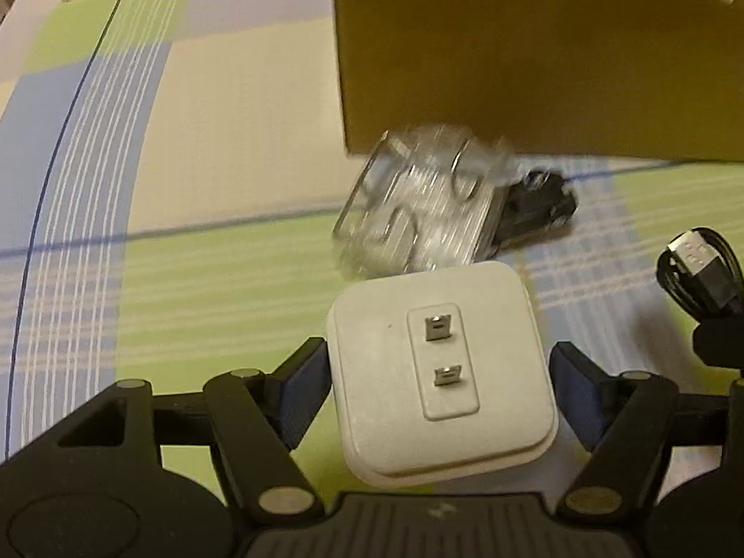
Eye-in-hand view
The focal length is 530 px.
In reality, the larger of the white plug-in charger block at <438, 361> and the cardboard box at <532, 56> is the cardboard box.
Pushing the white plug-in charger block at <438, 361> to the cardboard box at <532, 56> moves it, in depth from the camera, farther
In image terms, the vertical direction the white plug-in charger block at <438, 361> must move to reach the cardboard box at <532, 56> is up.
